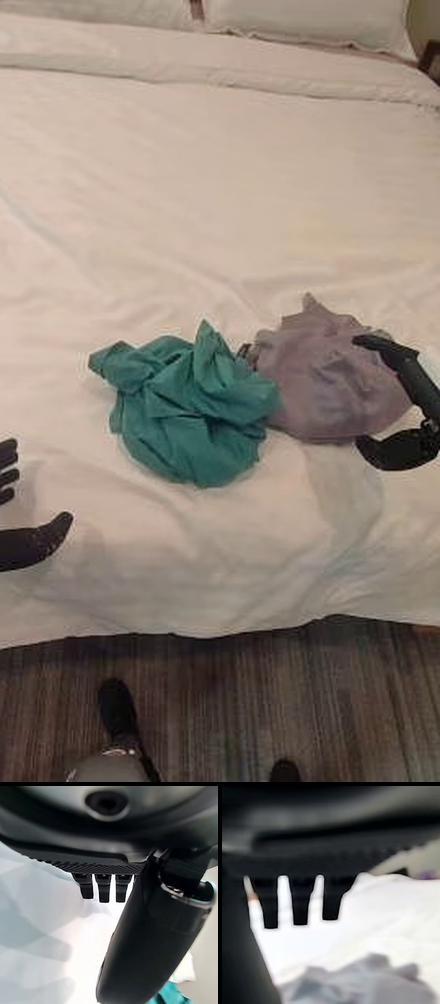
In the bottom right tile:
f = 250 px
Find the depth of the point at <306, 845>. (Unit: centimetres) 6.2cm
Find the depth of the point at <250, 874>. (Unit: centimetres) 7.3cm
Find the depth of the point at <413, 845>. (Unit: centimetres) 6.9cm
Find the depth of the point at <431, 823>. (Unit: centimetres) 6.3cm
